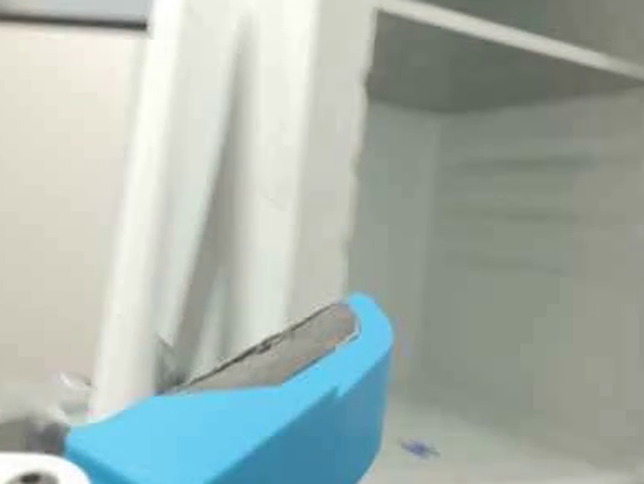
distance from camera to point x=340, y=227, in cm? Roughly is fine. Format: JSON

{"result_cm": 38}

What depth does the camera see point x=631, y=154 at, in cm? Roughly is fine. Format: JSON

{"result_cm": 56}

Estimate the distance between the camera and point x=230, y=104. Answer in cm. Roughly is fine. Format: JSON

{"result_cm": 45}

Does point x=575, y=17 fall at a range of less than 79 cm from the camera? Format: JSON

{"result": true}

